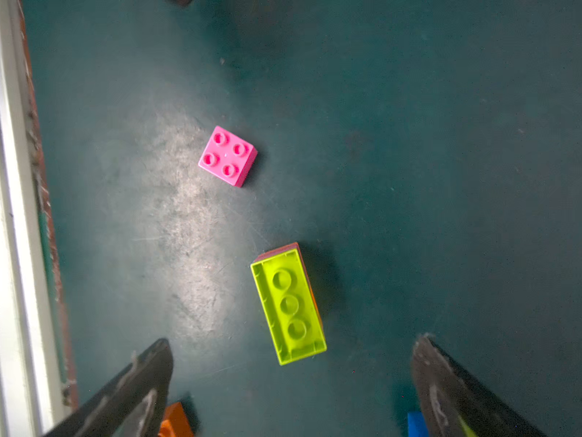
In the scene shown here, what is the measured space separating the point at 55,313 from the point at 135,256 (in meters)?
0.084

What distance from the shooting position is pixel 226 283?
0.207 metres

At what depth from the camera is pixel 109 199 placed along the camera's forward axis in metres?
0.209

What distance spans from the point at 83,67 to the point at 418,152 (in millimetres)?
293

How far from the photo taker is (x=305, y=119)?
203 millimetres

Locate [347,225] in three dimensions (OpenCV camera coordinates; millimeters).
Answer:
(47, 5, 203)

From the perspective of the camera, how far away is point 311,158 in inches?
8.00

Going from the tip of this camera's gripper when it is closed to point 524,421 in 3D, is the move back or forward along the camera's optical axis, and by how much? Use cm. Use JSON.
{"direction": "back", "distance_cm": 3.5}

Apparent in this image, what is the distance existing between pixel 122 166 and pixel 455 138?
0.279m

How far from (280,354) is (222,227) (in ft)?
0.333

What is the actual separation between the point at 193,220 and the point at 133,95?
0.113m

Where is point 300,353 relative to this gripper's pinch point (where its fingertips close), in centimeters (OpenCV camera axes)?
(0.7, 3.5, 6.9)

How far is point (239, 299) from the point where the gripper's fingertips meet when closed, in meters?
0.120

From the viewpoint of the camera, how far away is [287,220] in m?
0.205

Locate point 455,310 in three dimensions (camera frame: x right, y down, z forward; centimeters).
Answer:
(13.4, 6.9, 20.3)

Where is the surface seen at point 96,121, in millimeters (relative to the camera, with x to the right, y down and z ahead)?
(-167, -78, 208)

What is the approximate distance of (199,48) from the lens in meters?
0.204

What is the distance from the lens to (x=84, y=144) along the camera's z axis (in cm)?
20.8

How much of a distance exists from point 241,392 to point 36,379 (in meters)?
0.175

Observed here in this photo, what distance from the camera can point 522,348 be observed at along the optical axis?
0.663 feet

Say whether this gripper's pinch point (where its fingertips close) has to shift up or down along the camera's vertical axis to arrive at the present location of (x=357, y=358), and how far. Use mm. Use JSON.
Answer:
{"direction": "down", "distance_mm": 59}

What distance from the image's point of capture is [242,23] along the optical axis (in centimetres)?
20.2
